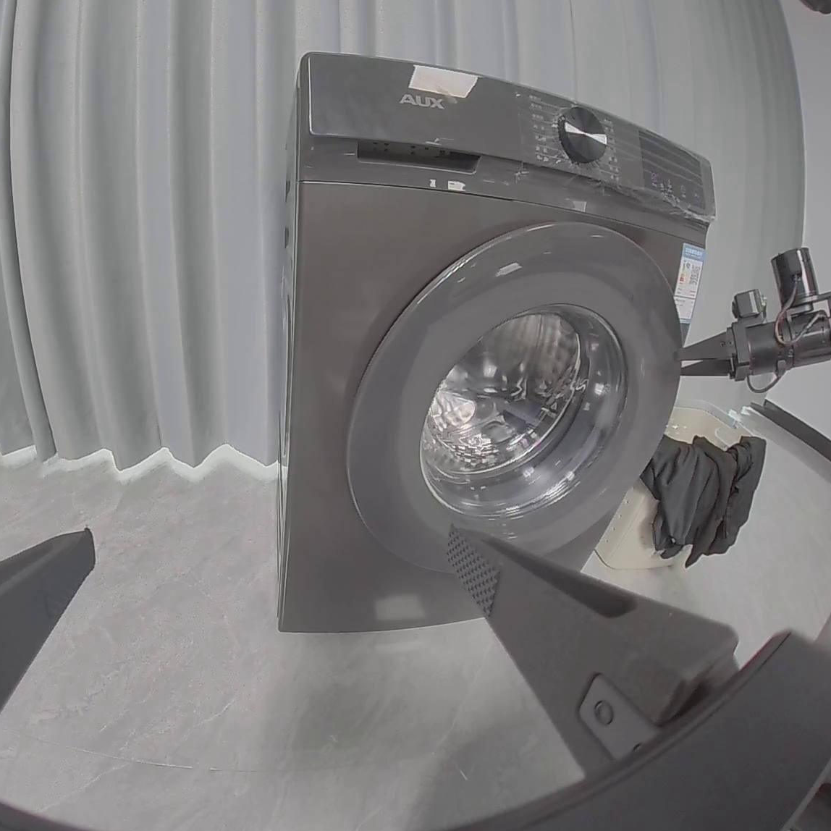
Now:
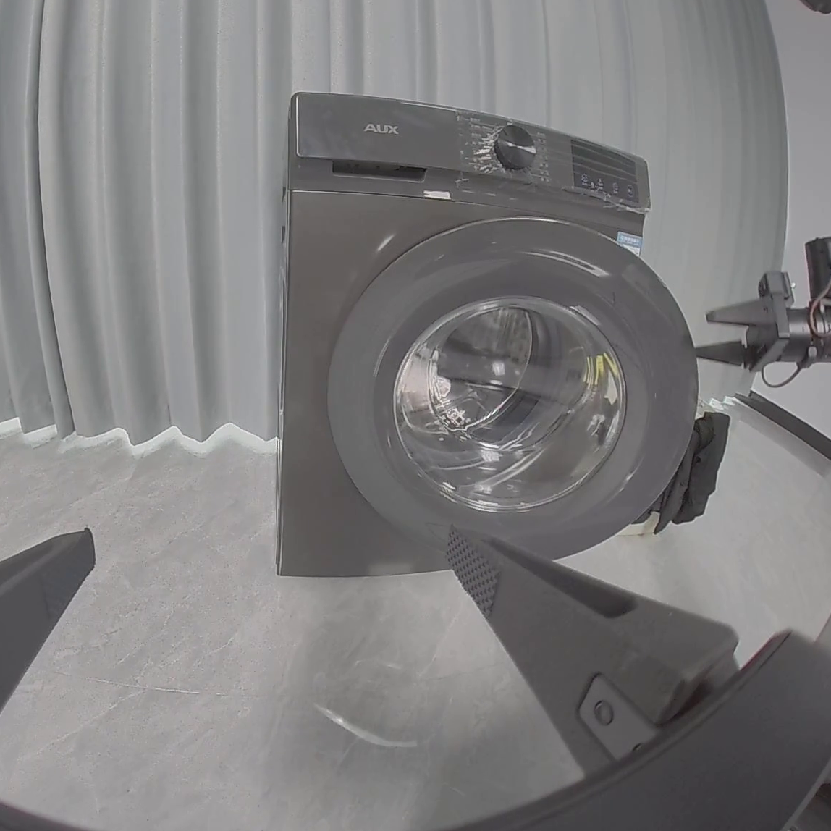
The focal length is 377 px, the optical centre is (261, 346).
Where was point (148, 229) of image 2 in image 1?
[133, 230]
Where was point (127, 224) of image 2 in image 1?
[108, 226]
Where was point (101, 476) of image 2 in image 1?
[84, 506]
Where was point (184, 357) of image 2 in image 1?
[174, 374]
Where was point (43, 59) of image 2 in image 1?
[16, 42]
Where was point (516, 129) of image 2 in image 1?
[582, 113]
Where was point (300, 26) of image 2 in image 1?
[305, 2]
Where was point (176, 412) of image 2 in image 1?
[166, 433]
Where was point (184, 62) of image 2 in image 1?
[172, 41]
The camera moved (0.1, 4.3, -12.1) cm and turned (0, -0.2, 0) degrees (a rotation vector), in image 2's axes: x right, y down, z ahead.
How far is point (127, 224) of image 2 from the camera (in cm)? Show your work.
Same point in image 1: (108, 226)
Lens distortion: too large to triangulate
Depth by eye ≈ 95.3 cm
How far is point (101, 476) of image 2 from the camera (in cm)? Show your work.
Same point in image 1: (84, 506)
Lens distortion: too large to triangulate
Depth by eye ≈ 100.0 cm
